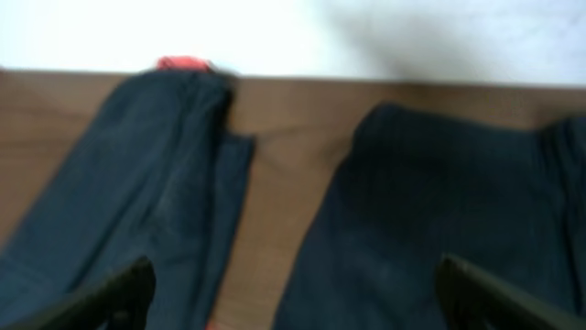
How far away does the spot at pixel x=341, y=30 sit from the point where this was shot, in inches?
11.4 inches

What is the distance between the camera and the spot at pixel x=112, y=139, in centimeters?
32.8 centimeters

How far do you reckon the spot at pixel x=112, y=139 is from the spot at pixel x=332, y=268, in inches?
10.8 inches

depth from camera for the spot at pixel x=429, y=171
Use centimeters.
29.1 centimeters

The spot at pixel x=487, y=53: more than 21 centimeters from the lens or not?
Yes

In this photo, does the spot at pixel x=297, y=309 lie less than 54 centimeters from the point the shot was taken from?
Yes

